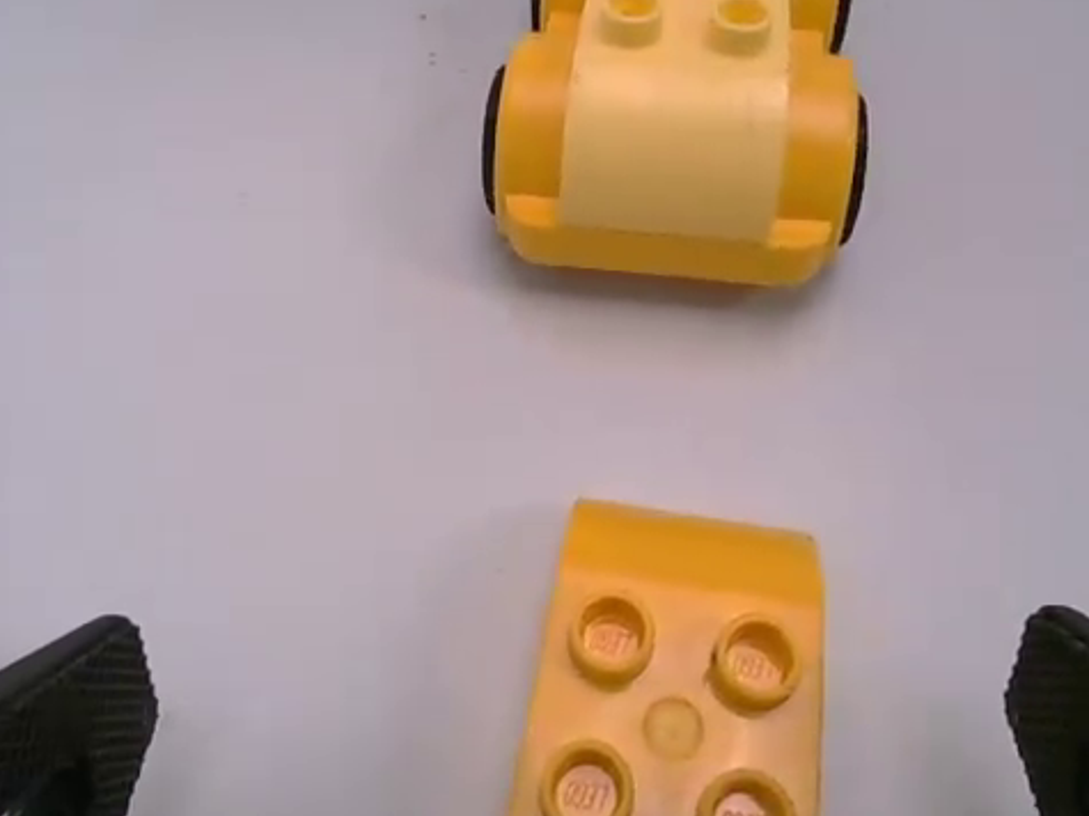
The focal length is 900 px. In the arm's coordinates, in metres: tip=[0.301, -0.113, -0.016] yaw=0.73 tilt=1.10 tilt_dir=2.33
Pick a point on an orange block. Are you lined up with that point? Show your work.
Orange block: pixel (675, 727)
Spot straight below the gripper: (586, 673)
Error right in the image ≈ 0.010 m
Error up in the image ≈ -0.006 m
Image right, in the arm's axes = (cos(yaw), sin(yaw)) = (cos(0.73), sin(0.73)) = (0.745, 0.667)
Image up, in the arm's axes = (-sin(yaw), cos(yaw)) = (-0.667, 0.745)
Move = error right × image right + error up × image up = 0.010 × (0.745, 0.667) + (-0.006) × (-0.667, 0.745) = (0.011, 0.002) m
New position = tip + move = (0.301, -0.113) + (0.011, 0.002) = (0.312, -0.111) m
Distance to move = √(0.011² + 0.002²) = 0.011 m
Lined up (within 0.02 m)? 0.011 < 0.02, so yes
